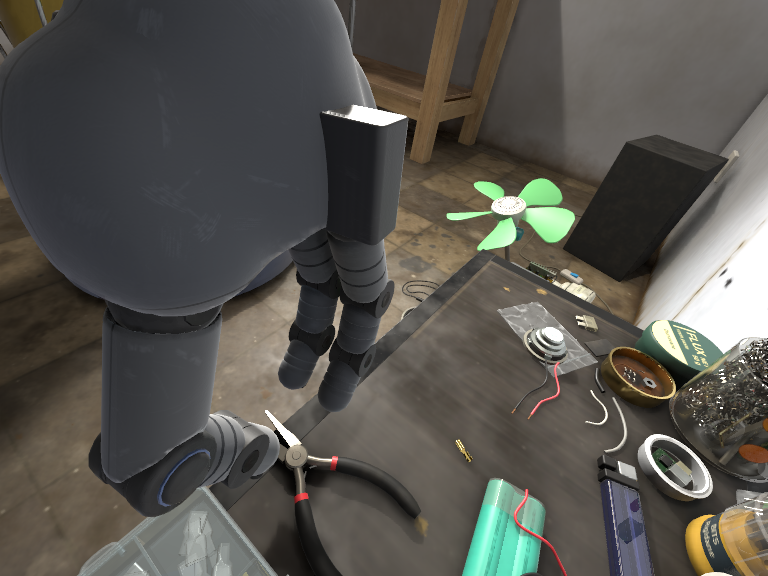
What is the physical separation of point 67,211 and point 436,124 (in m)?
1.605

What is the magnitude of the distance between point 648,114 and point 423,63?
1138mm

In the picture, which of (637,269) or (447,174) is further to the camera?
(447,174)

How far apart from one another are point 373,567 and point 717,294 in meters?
0.640

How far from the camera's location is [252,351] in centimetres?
67.7

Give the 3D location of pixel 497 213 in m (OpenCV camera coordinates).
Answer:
(0.233, -0.153, 0.705)

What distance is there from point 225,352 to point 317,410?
485 millimetres

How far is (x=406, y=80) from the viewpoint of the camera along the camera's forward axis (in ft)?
5.581

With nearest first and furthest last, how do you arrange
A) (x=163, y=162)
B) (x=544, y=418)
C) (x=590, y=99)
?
1. (x=163, y=162)
2. (x=544, y=418)
3. (x=590, y=99)

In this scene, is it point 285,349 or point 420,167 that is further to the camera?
point 420,167

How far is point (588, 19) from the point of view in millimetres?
1426

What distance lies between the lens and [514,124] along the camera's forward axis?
1.775m

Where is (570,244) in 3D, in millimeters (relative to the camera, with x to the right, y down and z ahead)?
(620, -145, 1143)

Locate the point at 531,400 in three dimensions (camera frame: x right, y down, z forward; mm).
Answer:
(125, 96, 292)

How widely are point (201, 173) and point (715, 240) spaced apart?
960 mm

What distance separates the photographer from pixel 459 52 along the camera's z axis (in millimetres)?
1783

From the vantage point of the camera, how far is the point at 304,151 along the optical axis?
0.262 ft

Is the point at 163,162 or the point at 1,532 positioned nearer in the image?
the point at 163,162

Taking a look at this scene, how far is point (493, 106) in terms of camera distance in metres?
1.798

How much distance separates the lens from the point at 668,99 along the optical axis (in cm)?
138.7

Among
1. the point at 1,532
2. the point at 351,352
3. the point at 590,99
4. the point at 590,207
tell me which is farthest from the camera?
the point at 590,99

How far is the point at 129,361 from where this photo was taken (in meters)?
0.089

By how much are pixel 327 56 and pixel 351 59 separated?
14 millimetres
